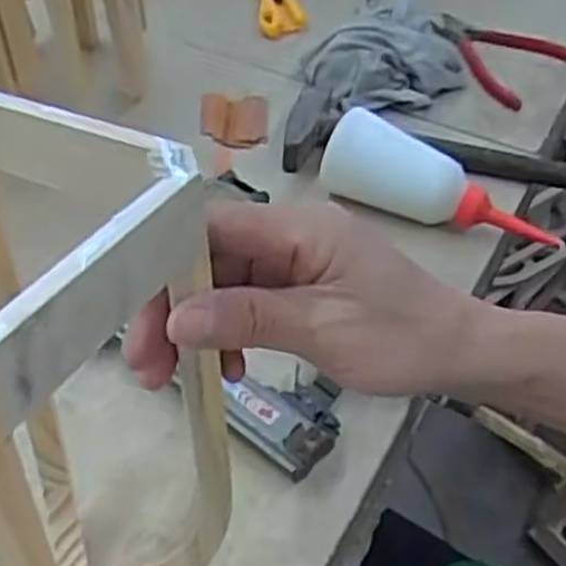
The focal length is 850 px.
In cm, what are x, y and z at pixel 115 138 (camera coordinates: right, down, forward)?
(-5.7, -4.9, 29.4)

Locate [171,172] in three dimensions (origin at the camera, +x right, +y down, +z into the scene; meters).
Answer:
(-0.036, -0.035, 0.275)

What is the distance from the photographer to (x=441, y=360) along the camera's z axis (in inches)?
12.28

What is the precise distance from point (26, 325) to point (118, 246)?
0.038 meters

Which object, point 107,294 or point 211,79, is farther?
point 211,79

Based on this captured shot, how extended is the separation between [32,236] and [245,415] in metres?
0.184

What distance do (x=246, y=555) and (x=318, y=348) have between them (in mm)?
200

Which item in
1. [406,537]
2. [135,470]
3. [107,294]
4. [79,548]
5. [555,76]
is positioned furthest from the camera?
[555,76]

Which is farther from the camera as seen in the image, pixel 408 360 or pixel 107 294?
pixel 408 360

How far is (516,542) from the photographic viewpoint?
1.169 meters

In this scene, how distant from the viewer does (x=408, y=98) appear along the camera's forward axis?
71.5 cm

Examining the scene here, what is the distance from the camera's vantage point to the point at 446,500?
3.764 ft

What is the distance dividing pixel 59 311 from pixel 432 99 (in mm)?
544

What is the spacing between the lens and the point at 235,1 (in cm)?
83.2

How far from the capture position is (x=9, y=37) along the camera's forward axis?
2.163 ft

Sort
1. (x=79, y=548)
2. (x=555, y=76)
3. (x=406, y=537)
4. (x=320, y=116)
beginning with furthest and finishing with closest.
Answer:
(x=555, y=76), (x=320, y=116), (x=406, y=537), (x=79, y=548)

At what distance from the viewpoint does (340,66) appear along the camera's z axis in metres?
0.708

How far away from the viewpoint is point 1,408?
8.70 inches

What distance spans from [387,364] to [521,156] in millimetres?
418

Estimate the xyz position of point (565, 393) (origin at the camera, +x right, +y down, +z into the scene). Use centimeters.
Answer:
(11.5, 4.5, 34.2)

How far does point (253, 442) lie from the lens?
1.582ft

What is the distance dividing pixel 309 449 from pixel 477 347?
0.169 m

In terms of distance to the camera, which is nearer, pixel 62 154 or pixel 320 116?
pixel 62 154
